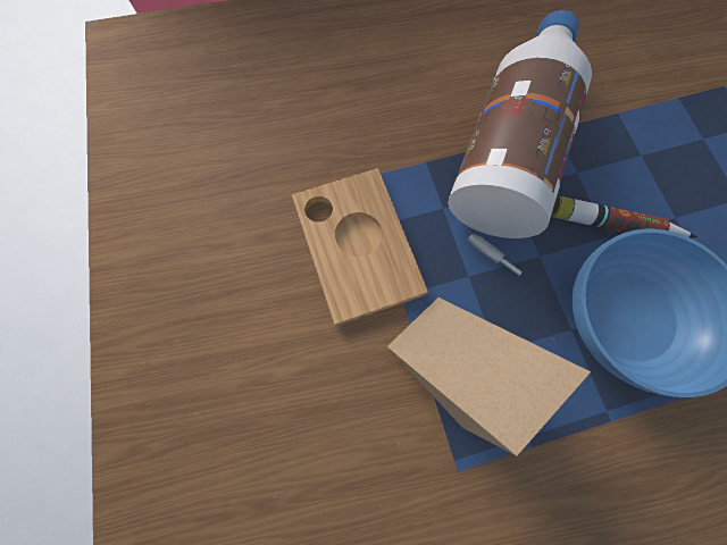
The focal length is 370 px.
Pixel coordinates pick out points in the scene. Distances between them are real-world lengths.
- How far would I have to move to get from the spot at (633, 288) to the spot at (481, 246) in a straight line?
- 11.6 centimetres
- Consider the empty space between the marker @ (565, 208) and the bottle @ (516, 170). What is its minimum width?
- 1.5 centimetres
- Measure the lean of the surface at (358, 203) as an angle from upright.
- 90°
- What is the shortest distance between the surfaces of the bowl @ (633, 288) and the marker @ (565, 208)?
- 1.4 centimetres
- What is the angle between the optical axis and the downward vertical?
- 15°
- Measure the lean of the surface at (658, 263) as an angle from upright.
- 46°
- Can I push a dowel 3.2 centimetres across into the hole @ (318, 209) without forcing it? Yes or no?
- no
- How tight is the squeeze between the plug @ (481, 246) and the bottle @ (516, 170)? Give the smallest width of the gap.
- 0.6 centimetres
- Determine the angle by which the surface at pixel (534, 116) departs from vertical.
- 85°
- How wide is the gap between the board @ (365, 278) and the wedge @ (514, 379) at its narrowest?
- 0.7 centimetres
